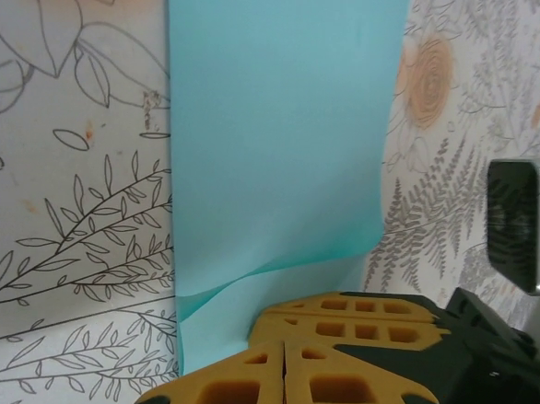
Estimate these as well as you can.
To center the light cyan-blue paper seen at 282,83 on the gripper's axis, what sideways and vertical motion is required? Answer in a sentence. To center the light cyan-blue paper seen at 282,83 on the tool axis, the gripper moves 0.1 cm left and 6.2 cm up.
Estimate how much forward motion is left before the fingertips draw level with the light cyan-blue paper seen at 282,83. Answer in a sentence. Along the gripper's pointing direction, the light cyan-blue paper seen at 282,83 lies ahead of the fingertips by 4.9 cm.
